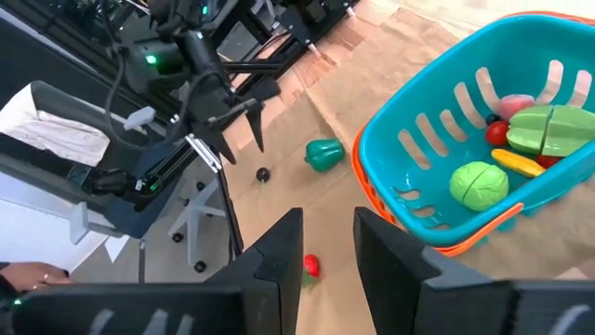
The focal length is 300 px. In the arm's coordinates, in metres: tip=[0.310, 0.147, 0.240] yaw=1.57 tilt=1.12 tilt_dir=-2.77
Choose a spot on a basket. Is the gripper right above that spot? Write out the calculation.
Basket: pixel (527, 40)
Going straight down, the gripper lands at: (483, 319)
Gap right in the picture ≈ 0.129 m
Gap up in the picture ≈ 0.227 m
Picture right, in the arm's axes = (cos(yaw), sin(yaw)) = (cos(1.57), sin(1.57)) = (0.001, 1.000)
Picture up, in the arm's axes = (-sin(yaw), cos(yaw)) = (-1.000, 0.001)
Move = gap right · picture right + gap up · picture up = 0.129 · (0.001, 1.000) + 0.227 · (-1.000, 0.001) = (-0.227, 0.129) m
Goal = tip + move = (0.310, 0.147) + (-0.227, 0.129) = (0.083, 0.276) m
Length of the move = √((-0.227)² + 0.129²) = 0.261 m
Lined up (within 0.02 m)? 0.261 ≥ 0.02, so no
